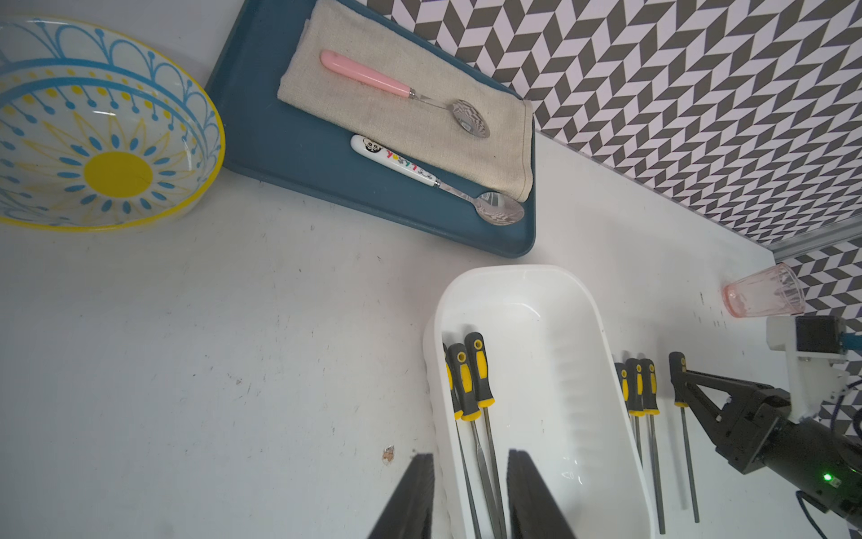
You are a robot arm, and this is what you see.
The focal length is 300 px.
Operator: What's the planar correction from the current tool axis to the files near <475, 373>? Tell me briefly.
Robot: It's 24 mm to the right and 100 mm down.
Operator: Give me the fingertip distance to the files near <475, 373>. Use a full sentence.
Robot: The gap from the gripper tips to the files near <475, 373> is around 178 mm.
